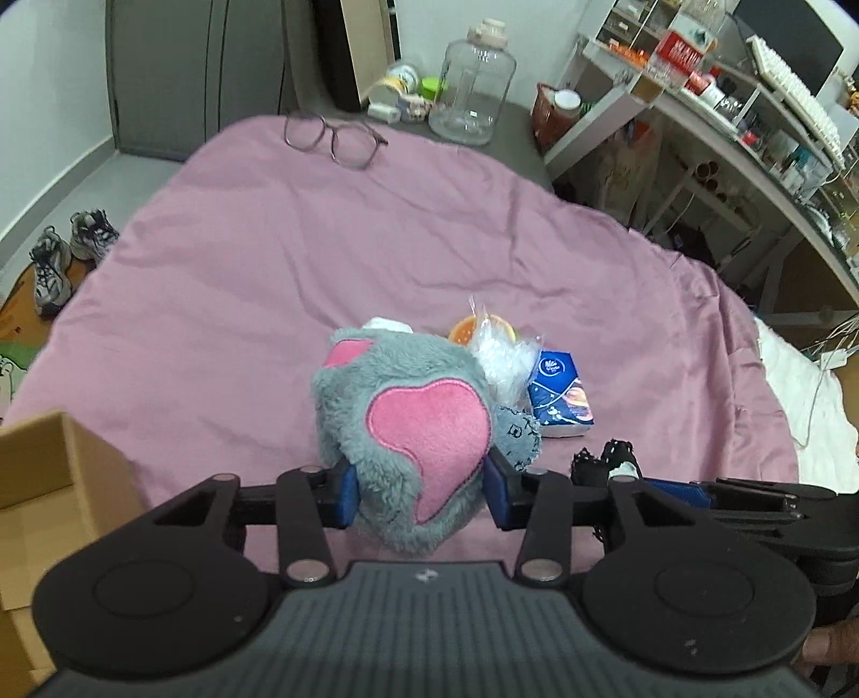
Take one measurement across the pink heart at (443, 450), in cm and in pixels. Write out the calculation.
Physical size ≈ 3.8 cm
Edges: (410, 387), (462, 485)
Size in the image = √((462 − 410)² + (485 − 387)²) = 111 px
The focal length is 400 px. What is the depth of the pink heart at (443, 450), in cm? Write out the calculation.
Depth = focal length × physical size ÷ size in the image = 400 × 3.8 ÷ 111 = 13.7 cm
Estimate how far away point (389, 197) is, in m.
0.41
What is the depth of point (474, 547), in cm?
24.4
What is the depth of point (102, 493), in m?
0.14
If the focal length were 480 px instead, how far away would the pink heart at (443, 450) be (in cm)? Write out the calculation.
Depth = focal length × physical size ÷ size in the image = 480 × 3.8 ÷ 111 = 16.4 cm
